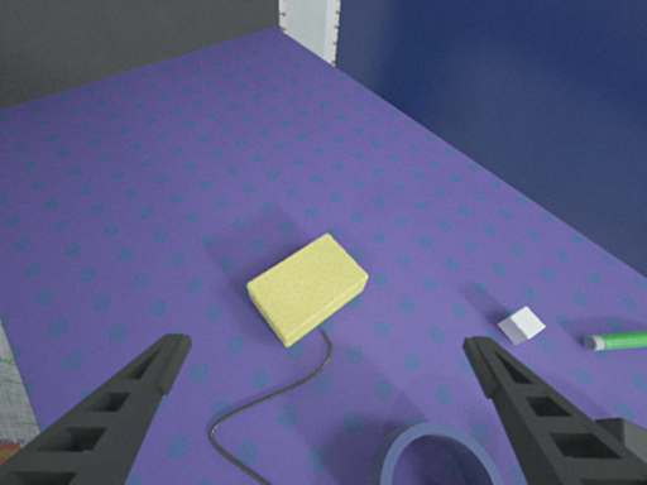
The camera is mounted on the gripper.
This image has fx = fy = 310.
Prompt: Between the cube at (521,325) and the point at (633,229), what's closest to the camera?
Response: The cube at (521,325).

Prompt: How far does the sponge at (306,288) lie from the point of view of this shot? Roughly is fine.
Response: About 12 inches.

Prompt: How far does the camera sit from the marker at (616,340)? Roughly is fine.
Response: About 13 inches.

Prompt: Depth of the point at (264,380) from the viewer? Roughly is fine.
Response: About 12 inches.

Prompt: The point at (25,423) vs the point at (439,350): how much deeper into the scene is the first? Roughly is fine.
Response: About 11 inches.

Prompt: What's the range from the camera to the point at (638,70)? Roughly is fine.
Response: About 18 inches.

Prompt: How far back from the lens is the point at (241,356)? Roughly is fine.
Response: About 12 inches.

